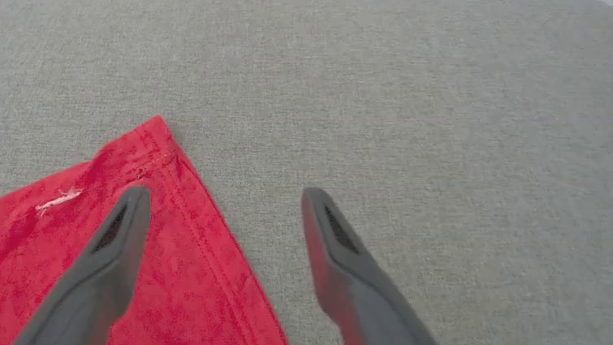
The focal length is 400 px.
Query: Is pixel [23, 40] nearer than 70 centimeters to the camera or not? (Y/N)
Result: Y
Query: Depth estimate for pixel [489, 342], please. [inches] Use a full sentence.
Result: Relative to the camera, pixel [489, 342] sits at a depth of 9.0 inches.
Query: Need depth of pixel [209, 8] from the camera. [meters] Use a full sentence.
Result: The camera sees pixel [209, 8] at a depth of 0.316 meters.
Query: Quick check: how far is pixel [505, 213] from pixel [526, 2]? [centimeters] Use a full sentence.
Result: From pixel [505, 213] to pixel [526, 2] it is 22.9 centimeters.
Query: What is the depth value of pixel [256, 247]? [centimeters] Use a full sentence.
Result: The z-distance from the camera to pixel [256, 247] is 22.3 centimeters.
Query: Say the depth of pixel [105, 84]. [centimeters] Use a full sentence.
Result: Seen from the camera, pixel [105, 84] lies at a depth of 25.7 centimeters.
